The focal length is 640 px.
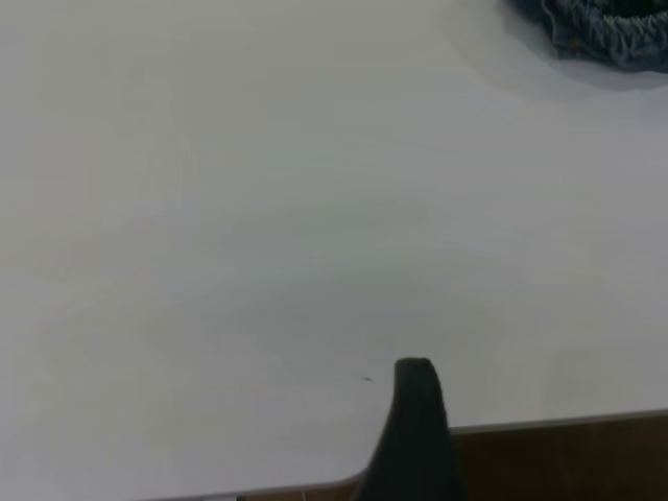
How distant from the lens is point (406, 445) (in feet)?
0.307

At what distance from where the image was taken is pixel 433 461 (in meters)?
0.090

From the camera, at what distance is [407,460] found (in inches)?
3.54

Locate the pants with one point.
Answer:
[611, 25]
